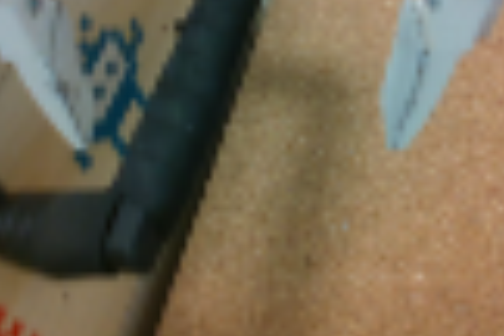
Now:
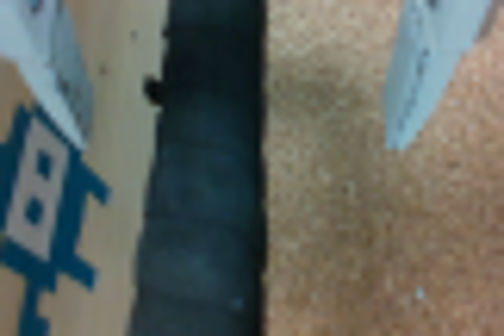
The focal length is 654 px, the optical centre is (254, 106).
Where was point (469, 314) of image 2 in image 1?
[372, 244]
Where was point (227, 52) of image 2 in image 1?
[223, 11]
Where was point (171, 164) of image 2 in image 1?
[175, 61]
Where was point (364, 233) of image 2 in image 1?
[318, 182]
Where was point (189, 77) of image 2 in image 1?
[199, 20]
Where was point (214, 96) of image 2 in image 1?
[209, 32]
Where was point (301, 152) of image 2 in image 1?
[291, 122]
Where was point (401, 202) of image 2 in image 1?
[350, 166]
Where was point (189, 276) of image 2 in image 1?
[168, 112]
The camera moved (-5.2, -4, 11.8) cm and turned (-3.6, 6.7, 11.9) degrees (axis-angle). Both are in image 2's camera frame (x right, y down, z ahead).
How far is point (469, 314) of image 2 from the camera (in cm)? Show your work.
Same point in image 1: (372, 244)
Lens distortion: small
Corrected for the turn = (372, 244) rotated by (3.6, -6.7, -11.9) degrees = (315, 181)
Disparity in x = 315 - 469 = -154 px
Pixels from centre = 315 - 254 = 61 px
Depth = (focal length * move right - pixels from centre * move ahead) / disparity = (654 * (-5.2) - 61 * 11.8) / (-154) = (-3400.8 - 719.8) / (-154) = -4120.6 / (-154) = 26.8 cm
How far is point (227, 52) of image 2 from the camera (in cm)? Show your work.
Same point in image 1: (223, 11)
Lens distortion: small
Corrected for the turn = (223, 11) rotated by (3.6, -6.7, -11.9) degrees = (121, -16)
Disparity in x = 121 - 227 = -106 px
Pixels from centre = 121 - 254 = -133 px
Depth = (focal length * move right - pixels from centre * move ahead) / disparity = (654 * (-5.2) - (-133) * 11.8) / (-106) = (-3400.8 - (-1569.4)) / (-106) = -1831.4 / (-106) = 17.3 cm
